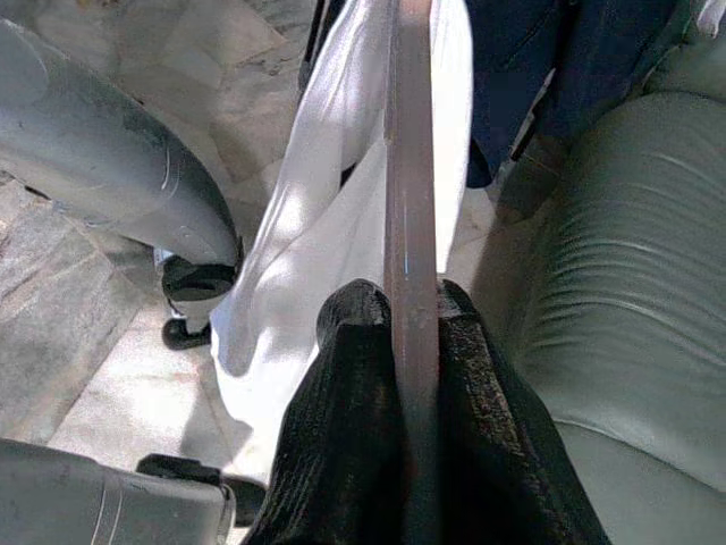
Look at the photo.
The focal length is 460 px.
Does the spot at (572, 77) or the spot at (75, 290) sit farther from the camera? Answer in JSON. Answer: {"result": "spot at (75, 290)"}
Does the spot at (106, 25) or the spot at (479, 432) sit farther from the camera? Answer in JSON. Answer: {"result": "spot at (106, 25)"}
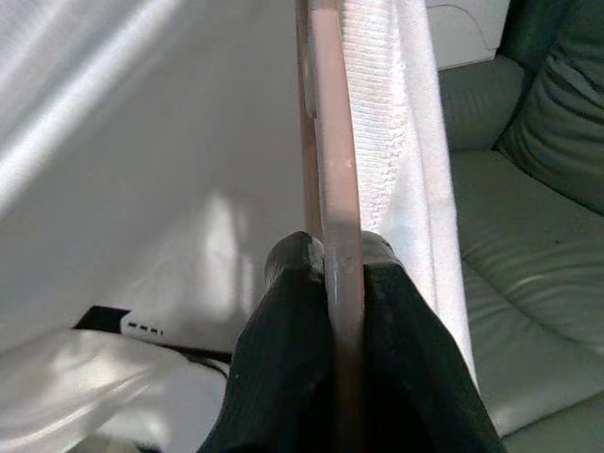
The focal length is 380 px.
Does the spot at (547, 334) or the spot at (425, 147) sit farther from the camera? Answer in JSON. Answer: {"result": "spot at (547, 334)"}
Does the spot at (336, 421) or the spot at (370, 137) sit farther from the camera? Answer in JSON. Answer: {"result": "spot at (370, 137)"}
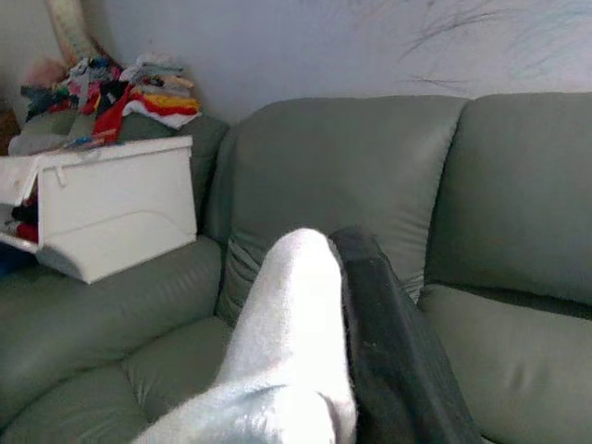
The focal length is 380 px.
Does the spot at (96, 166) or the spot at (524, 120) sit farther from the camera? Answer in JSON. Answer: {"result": "spot at (96, 166)"}
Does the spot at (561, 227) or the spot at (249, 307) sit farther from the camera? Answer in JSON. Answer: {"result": "spot at (561, 227)"}
